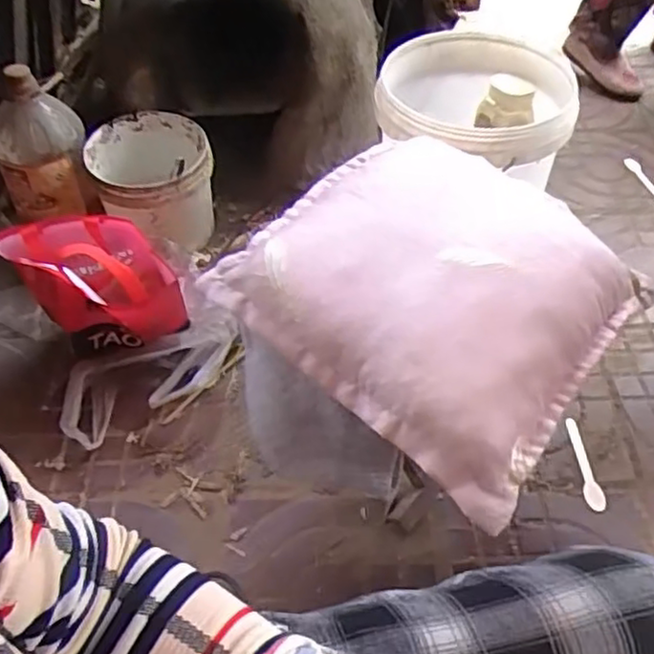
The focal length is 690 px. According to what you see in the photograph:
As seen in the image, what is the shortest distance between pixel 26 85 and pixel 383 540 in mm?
875

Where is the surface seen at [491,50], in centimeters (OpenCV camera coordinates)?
(27.4, -45.9, 114.1)

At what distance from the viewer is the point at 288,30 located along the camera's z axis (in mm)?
1165

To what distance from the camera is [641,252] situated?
1363 mm

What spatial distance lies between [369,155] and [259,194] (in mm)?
545

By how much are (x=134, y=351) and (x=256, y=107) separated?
0.50 m

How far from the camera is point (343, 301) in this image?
73.4 cm

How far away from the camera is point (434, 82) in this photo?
3.989 ft

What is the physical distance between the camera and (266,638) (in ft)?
1.26

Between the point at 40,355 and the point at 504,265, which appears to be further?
the point at 40,355

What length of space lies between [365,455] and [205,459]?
32.0 centimetres

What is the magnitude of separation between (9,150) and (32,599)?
98.7 cm

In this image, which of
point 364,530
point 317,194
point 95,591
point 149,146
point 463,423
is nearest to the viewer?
point 95,591

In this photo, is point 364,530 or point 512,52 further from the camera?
point 512,52

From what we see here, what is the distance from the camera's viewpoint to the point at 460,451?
2.209ft

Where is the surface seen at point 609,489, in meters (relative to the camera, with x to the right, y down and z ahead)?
(0.427, 0.245, 1.041)

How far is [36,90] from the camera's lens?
1083mm

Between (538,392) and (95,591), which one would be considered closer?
(95,591)

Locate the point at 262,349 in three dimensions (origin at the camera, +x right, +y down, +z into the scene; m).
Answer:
(-0.076, 0.026, 0.821)

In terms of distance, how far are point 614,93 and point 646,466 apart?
1.10 meters

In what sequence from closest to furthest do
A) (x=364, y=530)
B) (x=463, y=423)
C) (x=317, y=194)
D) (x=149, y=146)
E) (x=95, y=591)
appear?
(x=95, y=591) → (x=463, y=423) → (x=317, y=194) → (x=364, y=530) → (x=149, y=146)

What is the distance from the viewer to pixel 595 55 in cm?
174.6

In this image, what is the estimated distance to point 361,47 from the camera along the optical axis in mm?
1281
